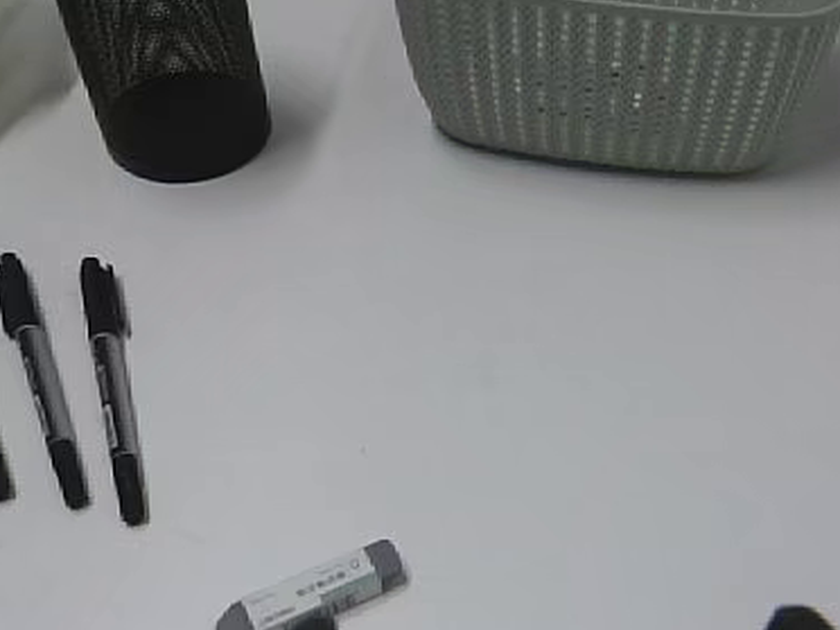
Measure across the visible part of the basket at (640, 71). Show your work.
Real span ≈ 17.7 cm
Opposite edges: (414, 72), (818, 72)
Span in the image = 818 - 414 = 404 px
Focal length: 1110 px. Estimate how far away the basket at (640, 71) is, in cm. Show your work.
Depth = focal length × real span / span in the image = 1110 × 17.7 / 404 = 48.6 cm
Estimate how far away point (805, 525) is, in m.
0.404
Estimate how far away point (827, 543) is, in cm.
40.0
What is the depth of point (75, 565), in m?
0.382
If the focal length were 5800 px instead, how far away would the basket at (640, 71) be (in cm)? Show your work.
Depth = focal length × real span / span in the image = 5800 × 17.7 / 404 = 254.1 cm
